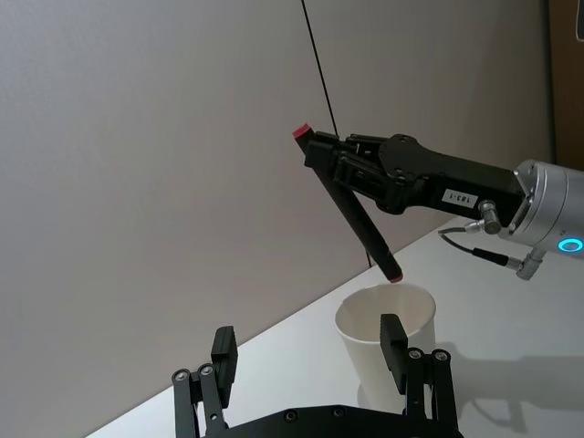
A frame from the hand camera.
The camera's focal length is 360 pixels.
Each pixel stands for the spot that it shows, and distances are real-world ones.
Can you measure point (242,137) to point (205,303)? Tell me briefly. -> Close to 23cm.
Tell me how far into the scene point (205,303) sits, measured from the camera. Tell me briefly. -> Around 48cm.
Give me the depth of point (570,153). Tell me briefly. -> Depth: 79cm.
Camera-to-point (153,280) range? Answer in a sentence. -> Its depth is about 45cm.
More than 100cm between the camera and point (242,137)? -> Nope.
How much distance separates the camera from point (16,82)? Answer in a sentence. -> I'd say 36cm.
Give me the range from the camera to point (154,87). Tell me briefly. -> About 42cm.
